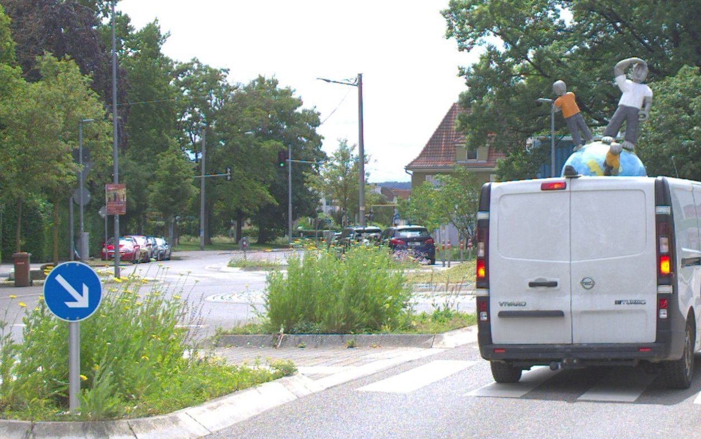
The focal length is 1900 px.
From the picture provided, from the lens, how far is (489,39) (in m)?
76.8

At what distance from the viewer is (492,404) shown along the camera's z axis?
15.9 meters

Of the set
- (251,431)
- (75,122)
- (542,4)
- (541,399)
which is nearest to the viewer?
(251,431)

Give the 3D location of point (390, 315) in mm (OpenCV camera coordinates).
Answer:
(508, 1211, 24073)

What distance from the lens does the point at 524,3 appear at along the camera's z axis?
73.4m

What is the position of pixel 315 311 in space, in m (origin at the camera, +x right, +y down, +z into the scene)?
(-0.44, 1.16, 24.06)

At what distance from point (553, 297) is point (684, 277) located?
1.15 meters

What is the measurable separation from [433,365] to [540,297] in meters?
3.39

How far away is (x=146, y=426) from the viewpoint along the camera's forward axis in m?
12.9

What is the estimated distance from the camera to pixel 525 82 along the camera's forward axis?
79029mm

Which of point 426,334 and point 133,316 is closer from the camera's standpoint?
point 133,316

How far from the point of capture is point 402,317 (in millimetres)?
24027

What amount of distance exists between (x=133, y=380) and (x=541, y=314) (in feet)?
13.8

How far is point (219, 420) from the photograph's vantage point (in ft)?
44.5

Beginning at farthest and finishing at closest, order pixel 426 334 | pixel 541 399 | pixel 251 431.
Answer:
pixel 426 334 > pixel 541 399 > pixel 251 431

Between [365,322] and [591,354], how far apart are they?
295 inches

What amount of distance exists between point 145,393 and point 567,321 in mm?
4545

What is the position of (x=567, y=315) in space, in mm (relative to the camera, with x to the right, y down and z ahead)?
(1908, 832, 16701)

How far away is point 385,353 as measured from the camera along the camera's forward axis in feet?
72.2

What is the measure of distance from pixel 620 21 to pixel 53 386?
64.2 m

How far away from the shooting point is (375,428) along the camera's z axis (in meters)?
14.1

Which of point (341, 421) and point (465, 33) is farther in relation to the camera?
point (465, 33)

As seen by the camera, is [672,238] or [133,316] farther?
[672,238]
